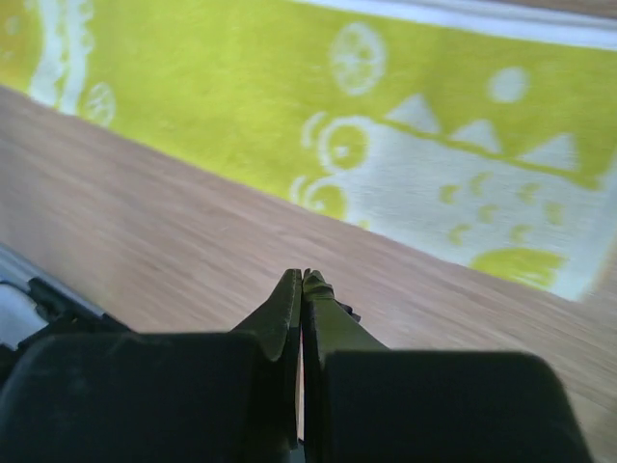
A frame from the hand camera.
how far apart pixel column 97, row 361 and pixel column 574, row 21
I need it in metres. Number only.
0.195
Can you measure pixel column 192, row 125 to pixel column 257, row 362, in metres? Number only.
0.244
Compute the depth of pixel column 257, row 362 in camera coordinates. I need it in metres. Number only.
0.042
How far does pixel column 94, row 78 sit from pixel column 124, row 92, in metres? Number only.
0.032
Let me know the depth of pixel column 124, row 92. I need it in metres. Number only.
0.275
How much distance separates the camera from pixel column 574, row 21, in metres? Number only.
0.150
